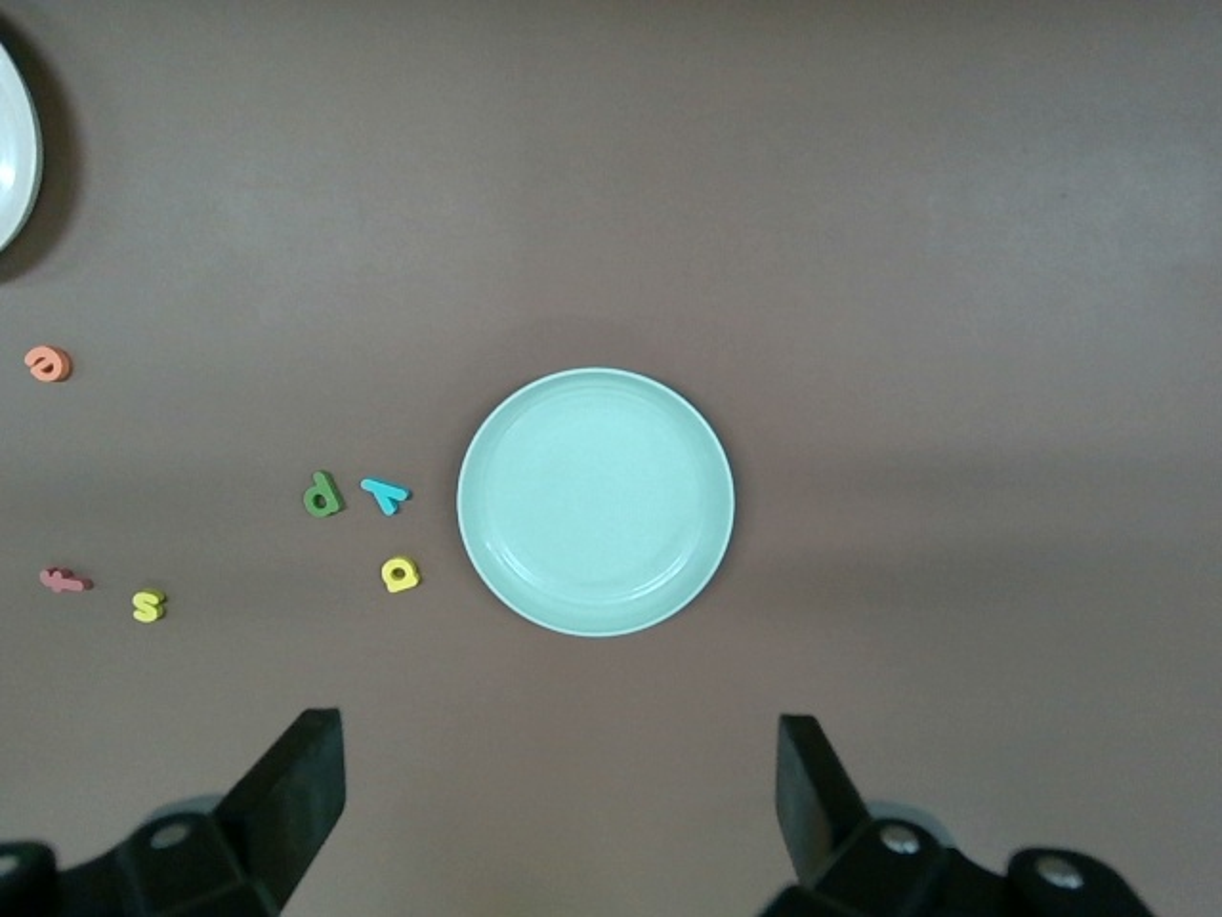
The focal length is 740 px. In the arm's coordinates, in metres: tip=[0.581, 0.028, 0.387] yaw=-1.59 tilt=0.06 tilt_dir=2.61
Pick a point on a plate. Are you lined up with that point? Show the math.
Plate: pixel (596, 486)
Going straight down, the gripper lands at: (610, 455)
Error right in the picture ≈ -0.011 m
Error up in the picture ≈ -0.023 m
Picture right, in the arm's axes = (cos(yaw), sin(yaw)) = (cos(-1.59), sin(-1.59)) = (-0.019, -1.000)
Picture up, in the arm's axes = (-sin(yaw), cos(yaw)) = (1.000, -0.019)
Move = error right × picture right + error up × picture up = -0.011 × (-0.019, -1.000) + (-0.023) × (1.000, -0.019) = (-0.023, 0.011) m
New position = tip + move = (0.581, 0.028) + (-0.023, 0.011) = (0.558, 0.039) m
Distance to move = √((-0.023)² + 0.011²) = 0.025 m
Lined up (within 0.02 m)? 0.025 ≥ 0.02, so no
